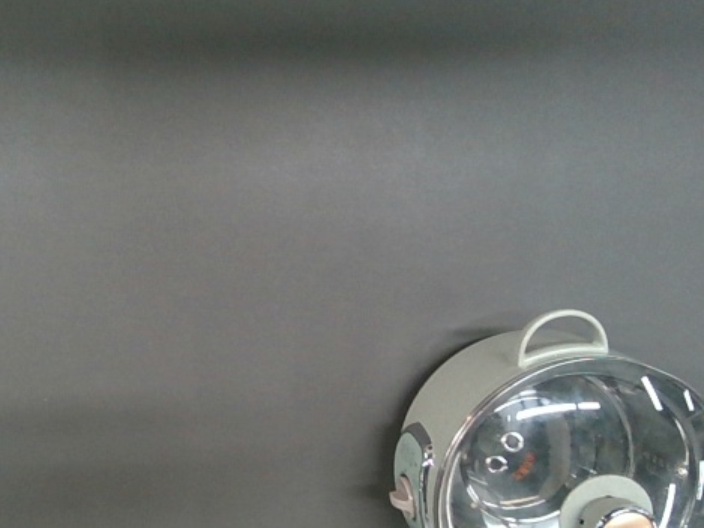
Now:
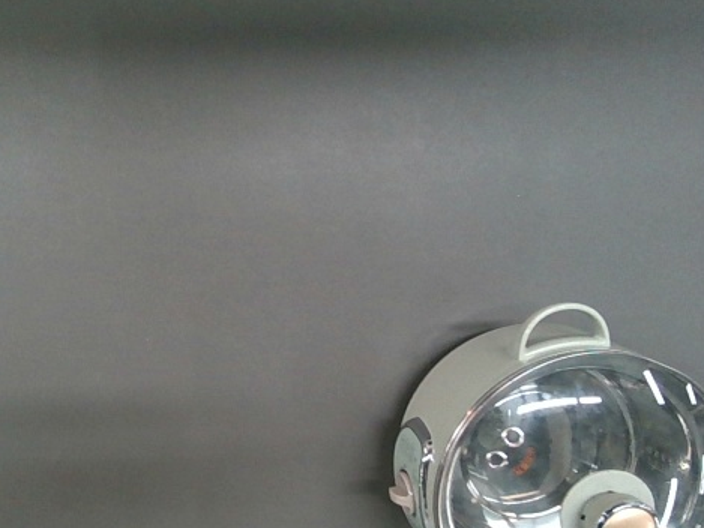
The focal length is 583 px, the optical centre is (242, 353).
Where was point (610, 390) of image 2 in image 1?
[608, 396]
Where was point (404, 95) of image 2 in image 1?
[405, 103]
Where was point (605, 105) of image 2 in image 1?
[604, 115]
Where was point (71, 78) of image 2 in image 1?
[76, 86]
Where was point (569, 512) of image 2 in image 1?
[568, 516]
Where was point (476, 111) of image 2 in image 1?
[476, 120]
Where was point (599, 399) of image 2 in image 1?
[598, 405]
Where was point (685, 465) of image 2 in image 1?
[682, 471]
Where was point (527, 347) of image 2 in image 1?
[526, 353]
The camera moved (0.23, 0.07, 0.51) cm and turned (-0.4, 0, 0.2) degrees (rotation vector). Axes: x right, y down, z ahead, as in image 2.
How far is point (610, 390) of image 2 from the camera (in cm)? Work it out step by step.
Same point in image 1: (608, 396)
Lens distortion: small
Corrected for the turn = (608, 396) rotated by (0.4, 0, -0.2) degrees = (608, 391)
Parallax in x = 608 - 610 = -2 px, too small to triangulate
Estimated depth ≈ 49.9 cm
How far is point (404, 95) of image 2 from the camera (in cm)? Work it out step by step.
Same point in image 1: (405, 103)
Lens distortion: small
Corrected for the turn = (405, 103) rotated by (0.4, 0, -0.2) degrees = (405, 98)
Parallax in y = 98 - 95 = 3 px, too small to triangulate
Estimated depth ≈ 53.3 cm
